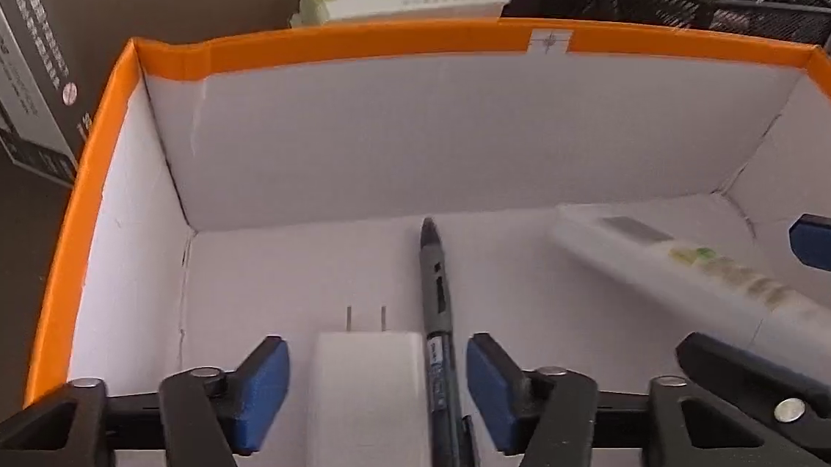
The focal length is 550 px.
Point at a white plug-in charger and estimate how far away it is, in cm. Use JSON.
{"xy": [369, 392], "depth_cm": 17.3}
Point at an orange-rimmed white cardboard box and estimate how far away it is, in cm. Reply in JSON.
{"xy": [255, 189], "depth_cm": 21.7}
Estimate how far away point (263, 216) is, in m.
0.233
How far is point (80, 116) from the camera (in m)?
0.223
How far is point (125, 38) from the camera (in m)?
0.256
